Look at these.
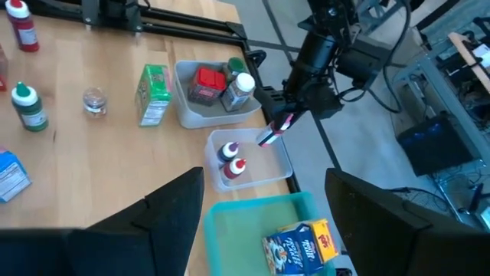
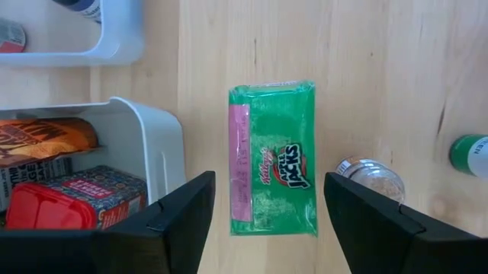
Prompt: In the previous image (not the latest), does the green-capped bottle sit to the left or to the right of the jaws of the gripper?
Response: left

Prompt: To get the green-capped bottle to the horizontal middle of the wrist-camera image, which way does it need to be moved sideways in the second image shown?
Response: left

